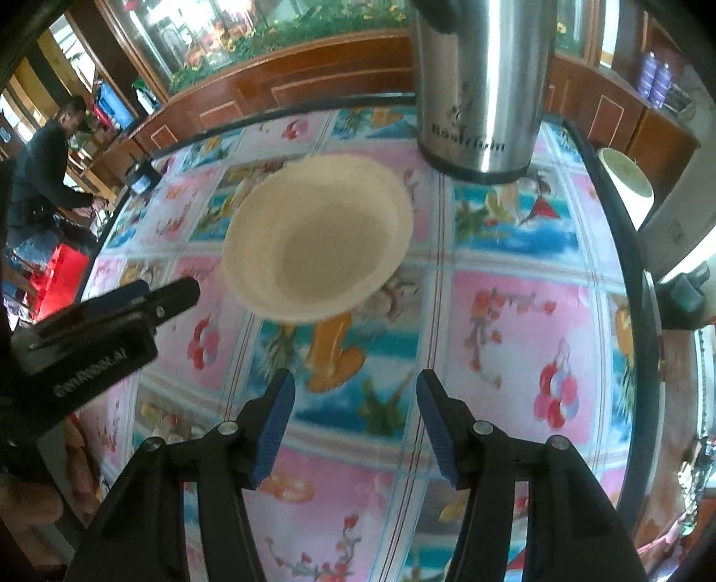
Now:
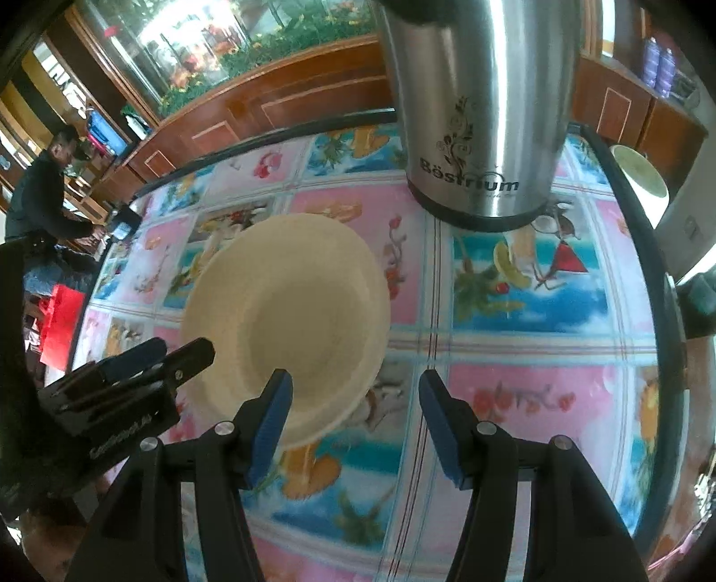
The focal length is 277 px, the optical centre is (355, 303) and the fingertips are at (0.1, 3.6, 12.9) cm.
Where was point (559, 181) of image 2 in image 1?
[539, 156]
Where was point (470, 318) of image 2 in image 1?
[468, 241]
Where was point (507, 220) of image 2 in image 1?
[495, 175]
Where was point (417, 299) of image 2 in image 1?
[426, 225]
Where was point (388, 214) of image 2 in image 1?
[402, 168]
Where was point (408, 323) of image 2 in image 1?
[420, 241]
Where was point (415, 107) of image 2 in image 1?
[433, 86]
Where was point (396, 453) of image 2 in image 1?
[414, 340]
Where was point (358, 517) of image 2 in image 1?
[381, 404]
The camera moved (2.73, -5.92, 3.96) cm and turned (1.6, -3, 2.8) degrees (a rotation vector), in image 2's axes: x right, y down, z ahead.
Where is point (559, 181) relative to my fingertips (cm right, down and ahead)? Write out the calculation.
In image 1: (539, 156)
Lens distortion: too large to triangulate
Depth: about 17.9 cm
Right of the camera: about 18.2 cm
Down from the camera: about -10.9 cm
Offset = (right, down, depth) - fingertips = (18.2, -10.9, 17.9) - (0.1, 3.6, 12.9) = (18.1, -14.5, 5.0) cm
Is that point where the fingertips would close? no
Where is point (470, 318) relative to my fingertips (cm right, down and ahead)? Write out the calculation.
In image 1: (468, 241)
Lens distortion: too large to triangulate
Depth: about 16.2 cm
Right of the camera: about 7.2 cm
Down from the camera: about 1.0 cm
Offset = (right, down, depth) - fingertips = (7.2, 1.0, 16.2) - (0.1, 3.6, 12.9) = (7.1, -2.6, 3.3) cm
Is that point where the fingertips would close? no
